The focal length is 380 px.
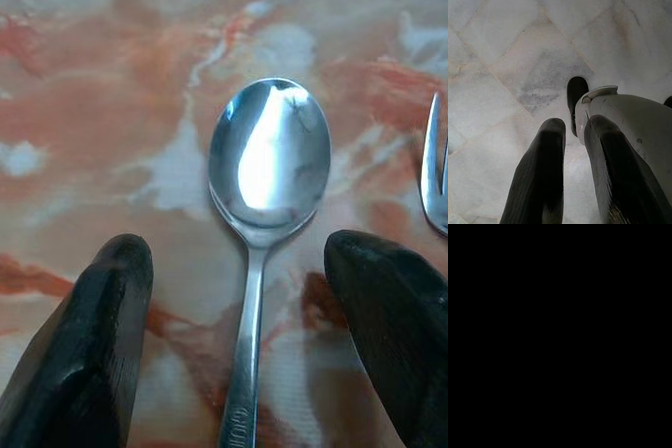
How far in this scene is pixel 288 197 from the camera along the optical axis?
0.117 meters

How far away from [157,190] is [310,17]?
4.75 inches

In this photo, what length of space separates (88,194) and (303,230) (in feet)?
0.246

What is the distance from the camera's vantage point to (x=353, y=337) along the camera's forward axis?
3.84 inches

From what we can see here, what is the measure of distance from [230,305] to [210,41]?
4.97 inches

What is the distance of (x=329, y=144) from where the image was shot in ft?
0.409

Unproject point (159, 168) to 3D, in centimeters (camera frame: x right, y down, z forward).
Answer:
(-2.4, -2.1, 13.6)

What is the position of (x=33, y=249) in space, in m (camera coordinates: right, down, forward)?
(-0.063, 0.008, 0.119)

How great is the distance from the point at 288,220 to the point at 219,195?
0.075ft

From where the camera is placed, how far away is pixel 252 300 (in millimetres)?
109

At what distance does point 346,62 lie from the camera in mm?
165

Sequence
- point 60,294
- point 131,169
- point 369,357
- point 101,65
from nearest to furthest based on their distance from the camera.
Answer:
1. point 369,357
2. point 60,294
3. point 131,169
4. point 101,65

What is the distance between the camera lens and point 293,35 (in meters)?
0.175

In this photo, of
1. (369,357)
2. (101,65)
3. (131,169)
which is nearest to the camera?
(369,357)

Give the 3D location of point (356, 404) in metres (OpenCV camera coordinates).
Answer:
(0.033, 0.046, 0.097)

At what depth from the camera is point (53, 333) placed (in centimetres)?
6.1

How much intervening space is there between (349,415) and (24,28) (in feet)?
0.710

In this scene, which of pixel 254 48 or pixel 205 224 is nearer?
pixel 205 224

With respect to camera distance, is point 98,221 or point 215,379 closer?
point 215,379

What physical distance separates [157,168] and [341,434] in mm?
99

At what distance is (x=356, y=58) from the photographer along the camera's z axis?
6.52 inches

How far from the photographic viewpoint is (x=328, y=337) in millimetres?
106

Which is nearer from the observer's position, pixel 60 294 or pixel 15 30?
pixel 60 294
